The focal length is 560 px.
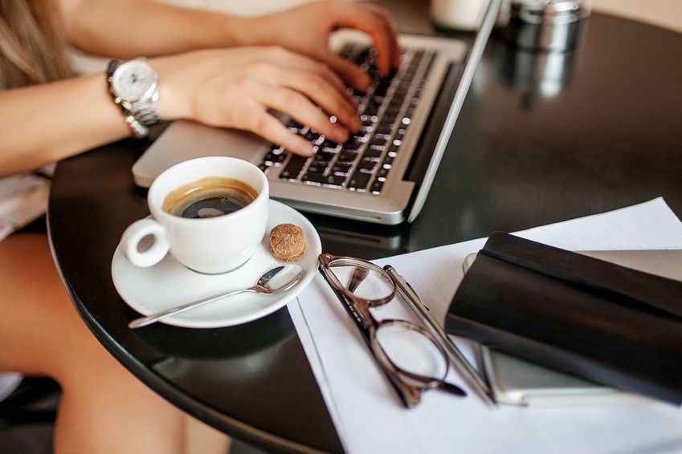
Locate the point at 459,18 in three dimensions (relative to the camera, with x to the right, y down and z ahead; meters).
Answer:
(0.22, -0.39, 1.03)

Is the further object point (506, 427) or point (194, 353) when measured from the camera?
point (194, 353)

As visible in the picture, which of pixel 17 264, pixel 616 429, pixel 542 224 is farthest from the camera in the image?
pixel 17 264

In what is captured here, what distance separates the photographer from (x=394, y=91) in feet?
2.76

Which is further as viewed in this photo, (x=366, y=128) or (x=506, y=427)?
(x=366, y=128)

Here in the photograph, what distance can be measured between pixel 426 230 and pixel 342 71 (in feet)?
1.14

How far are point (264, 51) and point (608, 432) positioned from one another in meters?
0.64

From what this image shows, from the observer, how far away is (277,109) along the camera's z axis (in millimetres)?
724

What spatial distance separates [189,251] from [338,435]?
201 millimetres

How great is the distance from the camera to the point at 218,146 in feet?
2.37

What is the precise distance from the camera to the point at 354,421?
1.34ft

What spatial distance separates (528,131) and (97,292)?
58 cm

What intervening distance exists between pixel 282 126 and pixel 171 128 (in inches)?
6.8

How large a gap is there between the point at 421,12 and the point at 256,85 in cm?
56

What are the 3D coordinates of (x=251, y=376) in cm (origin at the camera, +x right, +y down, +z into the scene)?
(-7, 12, 45)

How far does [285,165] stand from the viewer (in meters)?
0.68

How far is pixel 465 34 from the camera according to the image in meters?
1.04

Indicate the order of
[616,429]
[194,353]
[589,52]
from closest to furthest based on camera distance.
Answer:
[616,429] → [194,353] → [589,52]

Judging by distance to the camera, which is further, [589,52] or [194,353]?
[589,52]

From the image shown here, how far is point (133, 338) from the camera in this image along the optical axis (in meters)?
0.48

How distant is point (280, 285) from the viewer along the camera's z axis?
0.50 m

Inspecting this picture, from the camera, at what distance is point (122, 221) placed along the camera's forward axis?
2.04ft

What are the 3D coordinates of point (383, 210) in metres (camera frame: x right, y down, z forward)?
(0.05, -0.02, 0.59)
